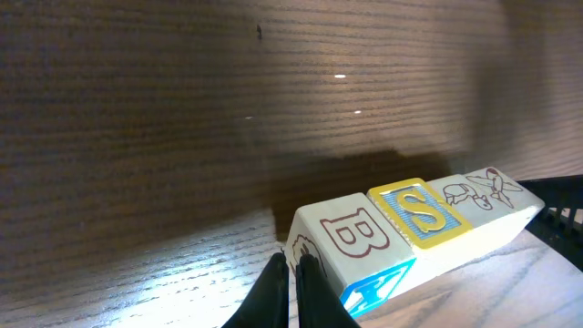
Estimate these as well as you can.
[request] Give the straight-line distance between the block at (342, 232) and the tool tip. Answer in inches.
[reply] 0.8 inches.
